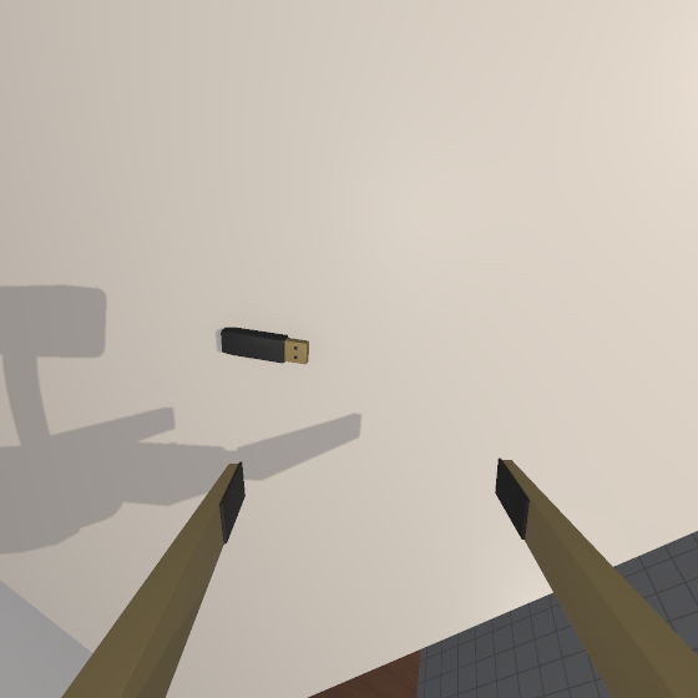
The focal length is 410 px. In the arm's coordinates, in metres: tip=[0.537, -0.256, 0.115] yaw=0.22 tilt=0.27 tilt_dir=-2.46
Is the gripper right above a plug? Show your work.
Plug: at (264, 345)
Going straight down, the gripper lands at: (400, 374)
Error right in the picture ≈ -0.070 m
Error up in the picture ≈ 0.014 m
Picture right, in the arm's axes = (cos(yaw), sin(yaw)) = (cos(0.22), sin(0.22)) = (0.976, 0.218)
Picture up, in the arm's axes = (-sin(yaw), cos(yaw)) = (-0.218, 0.976)
Move = error right × picture right + error up × picture up = -0.070 × (0.976, 0.218) + 0.014 × (-0.218, 0.976) = (-0.071, -0.002) m
Target = tip + move = (0.537, -0.256) + (-0.071, -0.002) = (0.466, -0.258) m
Distance to move = √((-0.071)² + (-0.002)²) = 0.071 m
Lined up (within 0.02 m)? 0.071 ≥ 0.02, so no
